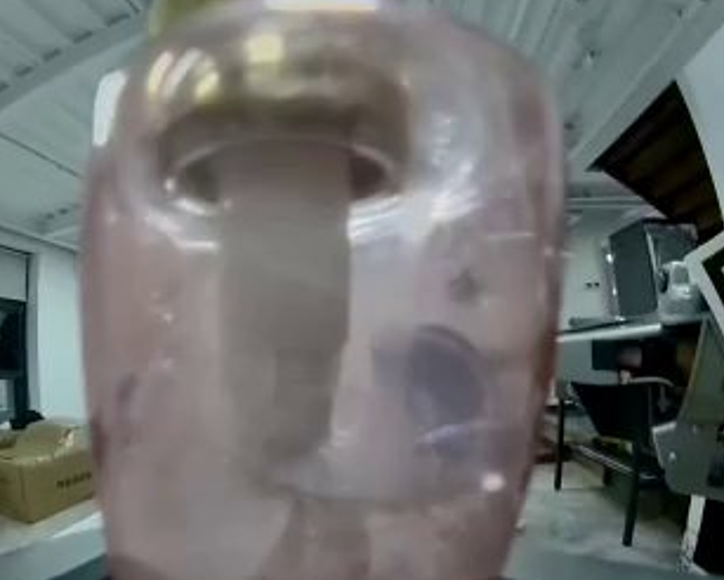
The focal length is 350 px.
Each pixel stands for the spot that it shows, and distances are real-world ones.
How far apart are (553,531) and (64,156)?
442.2cm

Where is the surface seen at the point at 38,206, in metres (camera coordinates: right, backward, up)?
(-3.220, -2.712, 1.016)

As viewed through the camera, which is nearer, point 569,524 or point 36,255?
point 569,524

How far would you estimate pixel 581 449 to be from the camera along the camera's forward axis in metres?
2.374

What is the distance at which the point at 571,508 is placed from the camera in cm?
212.2

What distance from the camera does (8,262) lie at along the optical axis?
2.747 m

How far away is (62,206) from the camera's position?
9.468ft

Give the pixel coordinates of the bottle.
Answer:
(310, 432)

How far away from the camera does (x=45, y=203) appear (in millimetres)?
2727

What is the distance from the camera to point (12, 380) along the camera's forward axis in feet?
8.852

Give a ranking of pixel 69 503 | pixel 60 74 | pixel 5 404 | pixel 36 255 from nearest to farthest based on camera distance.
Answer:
pixel 60 74, pixel 69 503, pixel 5 404, pixel 36 255

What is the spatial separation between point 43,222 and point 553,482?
5.640m

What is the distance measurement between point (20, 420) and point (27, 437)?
0.521 meters

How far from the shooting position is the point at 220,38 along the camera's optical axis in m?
0.092

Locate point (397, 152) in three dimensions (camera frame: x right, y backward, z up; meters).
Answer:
(0.010, -0.098, 0.037)

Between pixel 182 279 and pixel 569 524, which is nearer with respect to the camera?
pixel 182 279

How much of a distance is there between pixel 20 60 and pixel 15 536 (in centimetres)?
295.4

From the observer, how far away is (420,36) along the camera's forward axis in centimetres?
10.8
